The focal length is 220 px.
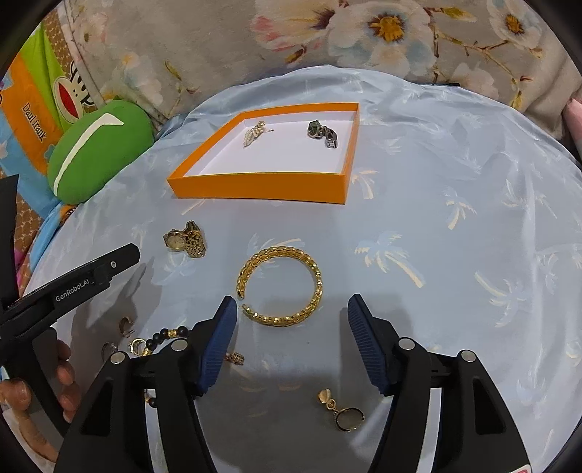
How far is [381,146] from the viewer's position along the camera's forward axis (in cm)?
24.7

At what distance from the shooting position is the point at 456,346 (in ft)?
0.320

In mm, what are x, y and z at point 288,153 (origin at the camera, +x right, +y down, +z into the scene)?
(-5, -116, 269)

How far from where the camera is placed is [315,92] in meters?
0.330

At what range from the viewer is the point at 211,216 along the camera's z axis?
0.218 m

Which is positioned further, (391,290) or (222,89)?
(222,89)

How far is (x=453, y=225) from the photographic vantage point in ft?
0.505

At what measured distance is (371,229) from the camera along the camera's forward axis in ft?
0.555

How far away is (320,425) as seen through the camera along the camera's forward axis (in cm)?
9.0

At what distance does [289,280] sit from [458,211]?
0.161 meters

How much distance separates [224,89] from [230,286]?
1.599 ft

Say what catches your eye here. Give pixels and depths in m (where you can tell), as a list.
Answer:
- silver watch (322, 133): 0.278 m
- gold drop earring (340, 409): 0.094 m
- pearl hair clip (254, 136): 0.321 m
- black bead bracelet (163, 337)
- gold watch (185, 240): 0.187 m
- gold woven bangle (280, 285)

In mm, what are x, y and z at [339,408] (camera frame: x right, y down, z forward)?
(25, 86, 94)

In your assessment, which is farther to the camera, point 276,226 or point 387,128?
point 387,128

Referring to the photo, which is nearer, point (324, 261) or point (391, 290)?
point (391, 290)

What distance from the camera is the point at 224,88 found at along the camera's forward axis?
41.9cm

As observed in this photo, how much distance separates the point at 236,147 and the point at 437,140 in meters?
0.295

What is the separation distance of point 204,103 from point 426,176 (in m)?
0.479
